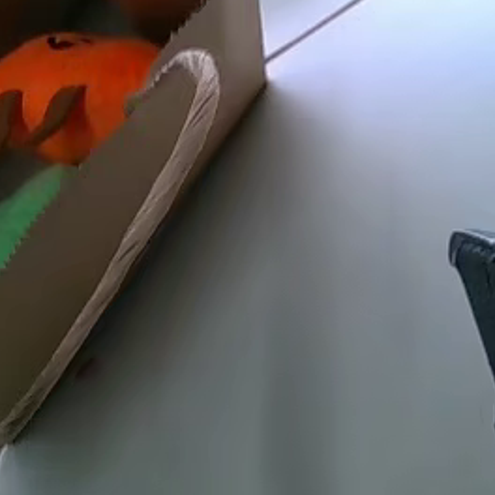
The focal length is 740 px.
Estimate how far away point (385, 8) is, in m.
0.270
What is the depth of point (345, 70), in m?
0.268
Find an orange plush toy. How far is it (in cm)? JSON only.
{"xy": [57, 94], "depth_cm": 27.5}
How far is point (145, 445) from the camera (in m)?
0.240
